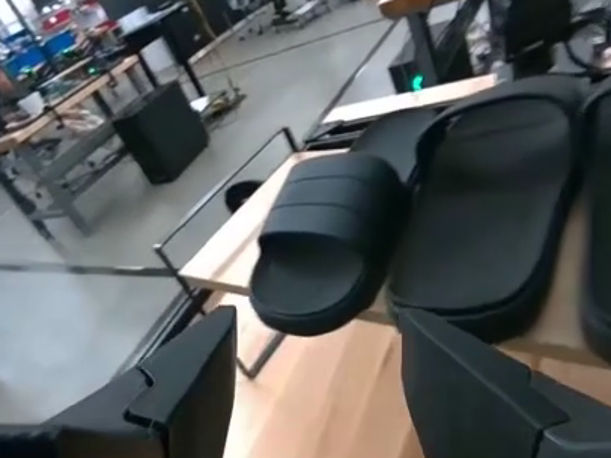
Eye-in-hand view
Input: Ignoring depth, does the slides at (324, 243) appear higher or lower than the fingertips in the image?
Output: Higher.
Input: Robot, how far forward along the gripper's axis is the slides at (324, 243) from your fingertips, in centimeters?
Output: 19.8 centimeters.
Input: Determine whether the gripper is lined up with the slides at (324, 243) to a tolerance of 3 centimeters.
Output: Nope.
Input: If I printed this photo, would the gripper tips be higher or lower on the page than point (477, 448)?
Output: Higher.
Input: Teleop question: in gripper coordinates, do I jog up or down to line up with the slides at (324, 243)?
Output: Down.
